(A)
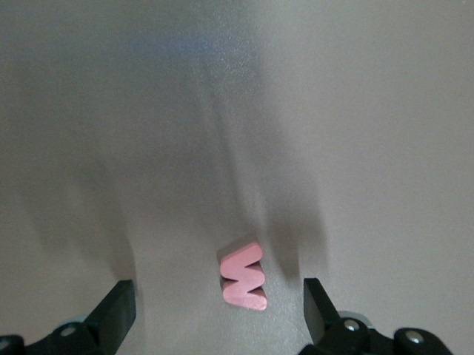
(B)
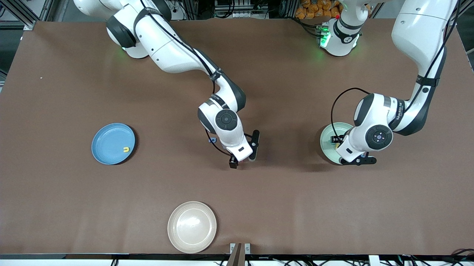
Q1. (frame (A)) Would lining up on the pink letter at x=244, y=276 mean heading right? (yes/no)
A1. yes

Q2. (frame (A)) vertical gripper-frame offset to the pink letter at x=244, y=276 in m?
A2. up: 0.008 metres

